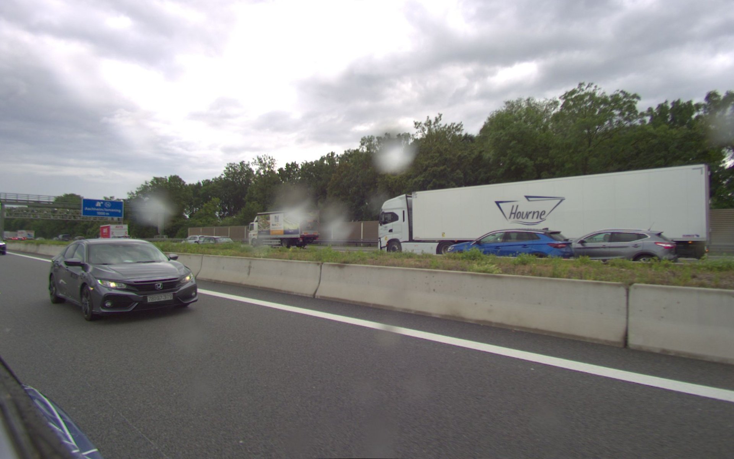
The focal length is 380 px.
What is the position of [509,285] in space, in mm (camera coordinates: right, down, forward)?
(2333, 871, 6013)

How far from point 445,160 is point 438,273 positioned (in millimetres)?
34051

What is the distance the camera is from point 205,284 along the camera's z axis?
11.7 meters

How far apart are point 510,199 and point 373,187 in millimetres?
28623

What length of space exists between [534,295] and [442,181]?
32.5 meters

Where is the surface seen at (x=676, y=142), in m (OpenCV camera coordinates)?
(24.49, -6.51, 29.68)

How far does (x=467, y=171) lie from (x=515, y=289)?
36.3 m

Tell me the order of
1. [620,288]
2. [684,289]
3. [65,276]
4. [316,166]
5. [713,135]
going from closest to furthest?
[684,289]
[620,288]
[65,276]
[713,135]
[316,166]

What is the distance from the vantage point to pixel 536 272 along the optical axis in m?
6.88

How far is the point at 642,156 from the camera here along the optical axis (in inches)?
1244

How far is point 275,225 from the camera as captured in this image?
133 ft

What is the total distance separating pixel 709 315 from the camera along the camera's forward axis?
4460mm

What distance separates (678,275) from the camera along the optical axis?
6.21 m

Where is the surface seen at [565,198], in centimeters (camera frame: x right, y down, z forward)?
(945, -132, 1767)

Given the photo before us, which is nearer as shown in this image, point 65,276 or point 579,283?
point 579,283

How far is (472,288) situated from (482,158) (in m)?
37.0

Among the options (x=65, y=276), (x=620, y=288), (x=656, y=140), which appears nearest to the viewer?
(x=620, y=288)

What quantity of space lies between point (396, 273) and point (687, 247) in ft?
35.8

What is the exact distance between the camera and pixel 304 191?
73.2 metres

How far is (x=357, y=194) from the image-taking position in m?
51.3

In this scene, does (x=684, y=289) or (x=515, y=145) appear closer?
(x=684, y=289)

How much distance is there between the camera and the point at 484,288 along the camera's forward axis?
20.6 feet

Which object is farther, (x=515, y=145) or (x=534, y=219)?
(x=515, y=145)
